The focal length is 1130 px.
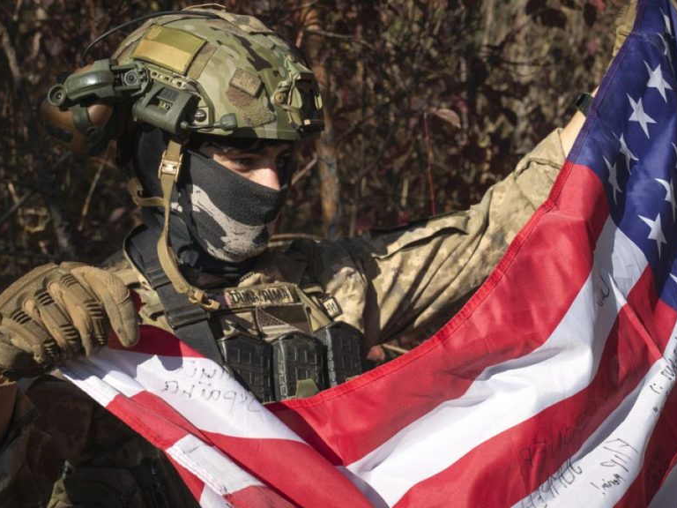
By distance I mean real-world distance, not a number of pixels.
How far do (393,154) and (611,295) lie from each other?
2492 mm

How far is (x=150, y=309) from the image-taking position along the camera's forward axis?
302cm

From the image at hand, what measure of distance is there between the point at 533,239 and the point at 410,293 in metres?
0.47

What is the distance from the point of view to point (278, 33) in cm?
333

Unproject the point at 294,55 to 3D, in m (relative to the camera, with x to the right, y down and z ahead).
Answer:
(-0.13, -0.57, 3.26)

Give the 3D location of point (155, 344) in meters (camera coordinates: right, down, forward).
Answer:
(-0.42, 0.21, 2.58)

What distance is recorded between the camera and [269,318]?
3.12 m

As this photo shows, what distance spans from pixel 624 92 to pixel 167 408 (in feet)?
5.98

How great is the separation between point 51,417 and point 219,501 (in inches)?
21.6

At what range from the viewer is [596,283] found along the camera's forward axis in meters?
3.10

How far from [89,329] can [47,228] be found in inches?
111

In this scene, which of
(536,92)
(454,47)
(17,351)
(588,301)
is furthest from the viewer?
(536,92)

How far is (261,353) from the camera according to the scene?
2.96m

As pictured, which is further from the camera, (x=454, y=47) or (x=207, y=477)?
(x=454, y=47)

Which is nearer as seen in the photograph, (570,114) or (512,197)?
(512,197)

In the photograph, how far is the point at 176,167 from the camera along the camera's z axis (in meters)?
3.08

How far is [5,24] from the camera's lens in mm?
4553

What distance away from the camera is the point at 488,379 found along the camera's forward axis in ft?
9.33

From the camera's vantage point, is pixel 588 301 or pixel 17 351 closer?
pixel 17 351

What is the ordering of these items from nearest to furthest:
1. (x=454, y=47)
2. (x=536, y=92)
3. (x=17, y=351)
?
(x=17, y=351) → (x=454, y=47) → (x=536, y=92)

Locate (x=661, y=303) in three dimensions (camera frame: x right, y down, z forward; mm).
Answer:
(925, 143, 3212)

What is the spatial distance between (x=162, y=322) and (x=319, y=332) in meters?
0.43

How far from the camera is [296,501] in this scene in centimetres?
248
